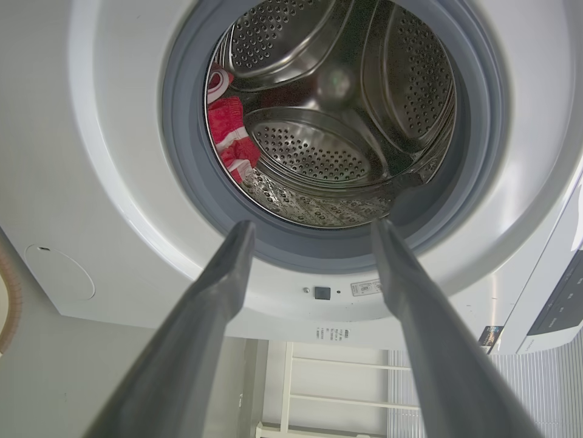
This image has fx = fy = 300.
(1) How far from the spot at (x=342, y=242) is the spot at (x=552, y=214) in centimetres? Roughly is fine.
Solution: 24
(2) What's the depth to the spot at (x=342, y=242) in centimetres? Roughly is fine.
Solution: 41
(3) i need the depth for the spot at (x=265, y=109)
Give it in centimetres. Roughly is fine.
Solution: 68
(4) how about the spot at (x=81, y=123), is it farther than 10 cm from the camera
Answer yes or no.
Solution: Yes
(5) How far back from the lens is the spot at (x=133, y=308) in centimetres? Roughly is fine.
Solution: 48
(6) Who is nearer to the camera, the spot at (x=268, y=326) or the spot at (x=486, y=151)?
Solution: spot at (x=486, y=151)
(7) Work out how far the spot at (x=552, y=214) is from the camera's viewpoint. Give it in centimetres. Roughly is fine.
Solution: 28
